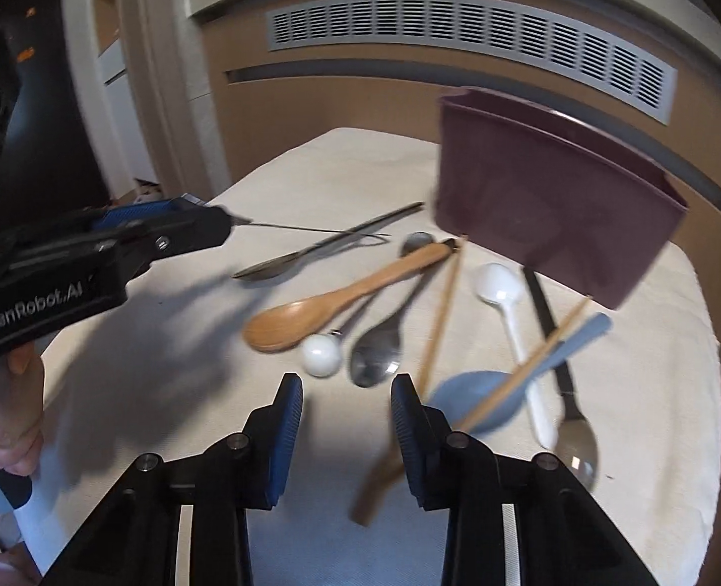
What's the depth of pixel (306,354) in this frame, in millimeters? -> about 151 mm
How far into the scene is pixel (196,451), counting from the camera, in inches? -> about 4.9 in
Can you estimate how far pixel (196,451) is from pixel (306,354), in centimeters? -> about 7.8 cm
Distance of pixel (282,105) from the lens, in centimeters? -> about 46.7 cm
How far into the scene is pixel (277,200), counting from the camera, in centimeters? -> about 27.9 cm
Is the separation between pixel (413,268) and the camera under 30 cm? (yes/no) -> yes
